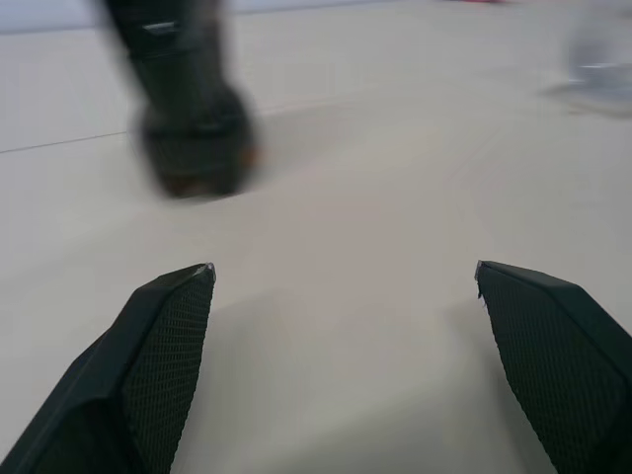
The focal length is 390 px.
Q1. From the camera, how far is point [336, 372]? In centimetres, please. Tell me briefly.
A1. From the lens, point [336, 372] is about 10.8 centimetres away.

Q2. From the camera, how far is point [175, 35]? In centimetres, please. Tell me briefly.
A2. From the lens, point [175, 35] is about 12.5 centimetres away.

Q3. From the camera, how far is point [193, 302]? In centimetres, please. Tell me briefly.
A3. From the lens, point [193, 302] is about 8.6 centimetres away.

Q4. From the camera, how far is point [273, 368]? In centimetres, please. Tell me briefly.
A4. From the lens, point [273, 368] is about 10.7 centimetres away.

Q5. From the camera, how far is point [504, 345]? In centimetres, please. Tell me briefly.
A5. From the lens, point [504, 345] is about 8.8 centimetres away.

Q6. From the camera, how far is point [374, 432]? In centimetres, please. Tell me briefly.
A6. From the lens, point [374, 432] is about 9.6 centimetres away.

